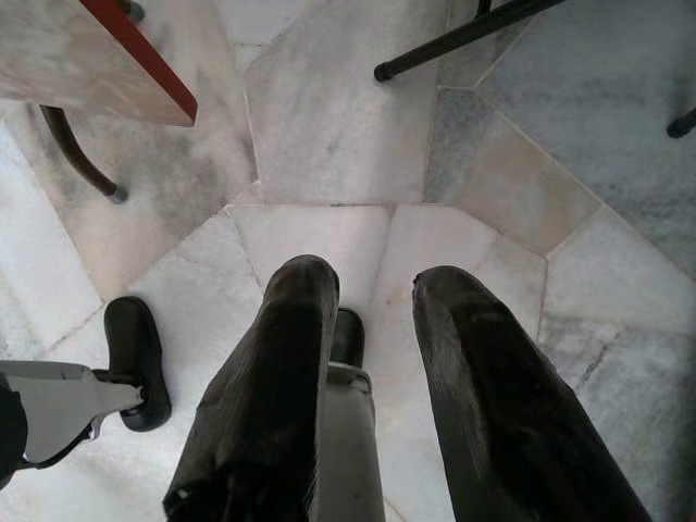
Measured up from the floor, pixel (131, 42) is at 388 mm.
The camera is 651 mm above the floor.
